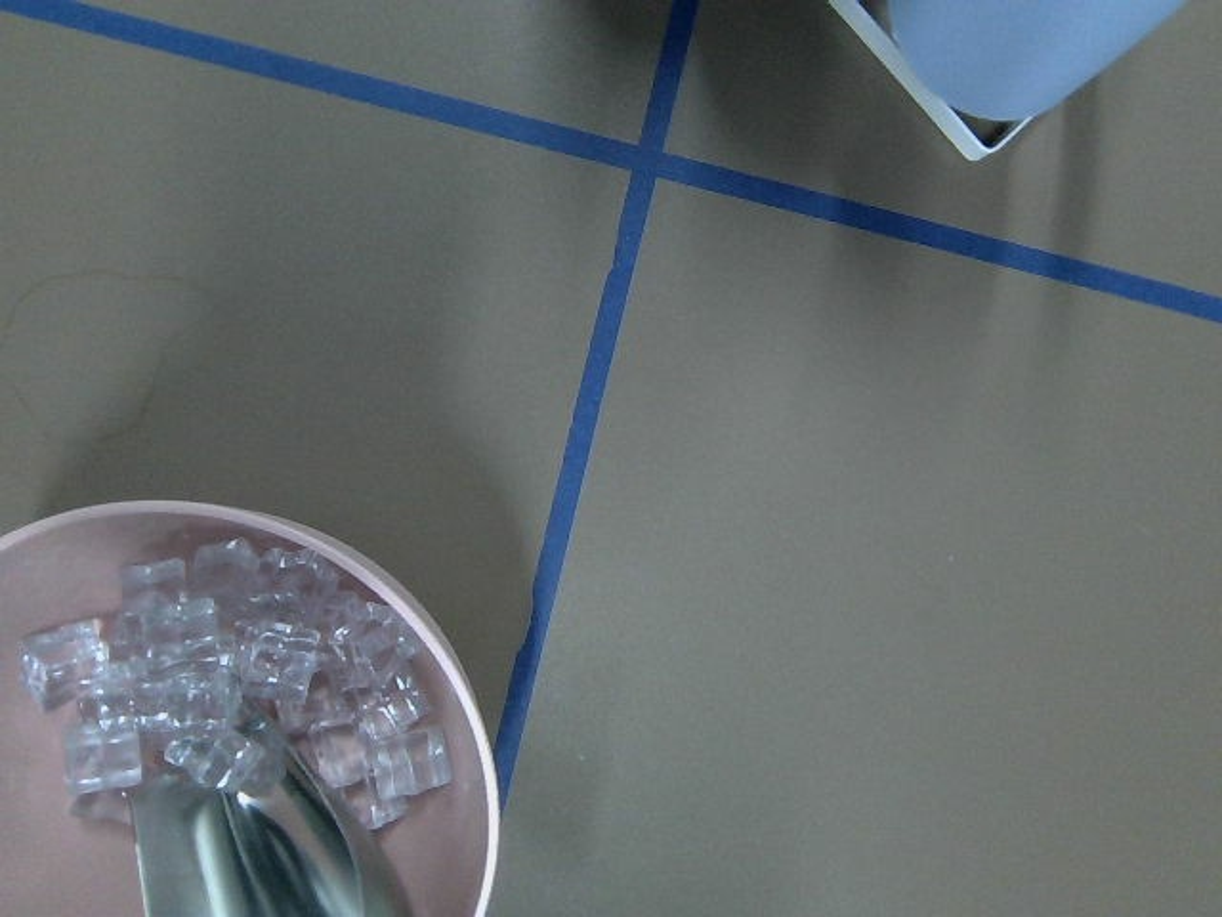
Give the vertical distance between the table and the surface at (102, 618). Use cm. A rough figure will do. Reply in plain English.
Measured up from the table, the surface at (102, 618) is at 3 cm.
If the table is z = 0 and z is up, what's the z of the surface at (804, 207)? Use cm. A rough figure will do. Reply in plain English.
The surface at (804, 207) is 0 cm above the table.
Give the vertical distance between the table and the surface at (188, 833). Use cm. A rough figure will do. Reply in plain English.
Measured up from the table, the surface at (188, 833) is at 5 cm.
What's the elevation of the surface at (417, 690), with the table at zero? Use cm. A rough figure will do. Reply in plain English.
Relative to the table, the height of the surface at (417, 690) is 2 cm.
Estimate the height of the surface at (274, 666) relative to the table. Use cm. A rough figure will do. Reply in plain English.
Relative to the table, the height of the surface at (274, 666) is 3 cm.
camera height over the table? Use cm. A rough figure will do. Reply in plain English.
The lens's height over the table is 36 cm.
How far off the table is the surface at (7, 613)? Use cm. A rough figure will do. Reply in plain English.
Relative to the table, the height of the surface at (7, 613) is 5 cm.
